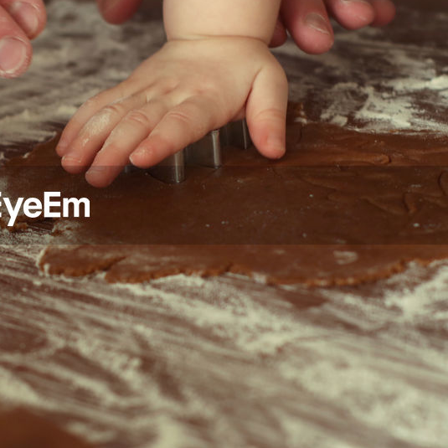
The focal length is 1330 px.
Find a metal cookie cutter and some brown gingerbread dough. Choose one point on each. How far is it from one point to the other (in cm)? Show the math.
Metal cookie cutter: pixel (200, 152), depth ~ 60.9 cm
Brown gingerbread dough: pixel (311, 207), depth ~ 55.8 cm
Offset across the image ~ 5.0 cm
Depth offset = 60.9 - 55.8 = 5.1 cm
Distance = sqrt(offset across the image**2 + depth offset**2) = sqrt(5.0**2 + 5.1**2) = 7.1 cm
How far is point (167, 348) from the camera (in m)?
0.49
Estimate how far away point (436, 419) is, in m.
0.45
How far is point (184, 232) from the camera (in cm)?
55.0
